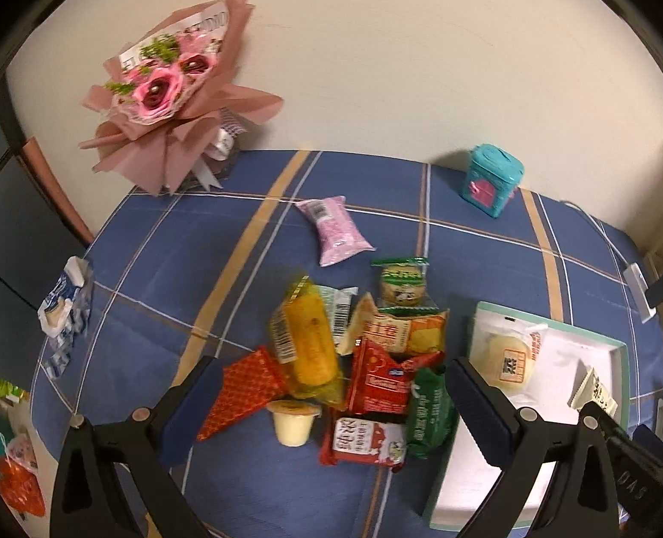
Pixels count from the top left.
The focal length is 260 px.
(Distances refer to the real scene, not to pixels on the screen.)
Pixel column 315, row 255 lies at a distance from pixel column 125, row 407 of about thirty-two centimetres.
The vector from pixel column 276, row 295 to pixel column 466, row 316 has a length of twenty-two centimetres.
Depth-wise, of pixel column 444, row 492 and pixel column 276, row 295, the nearer is pixel column 444, row 492.
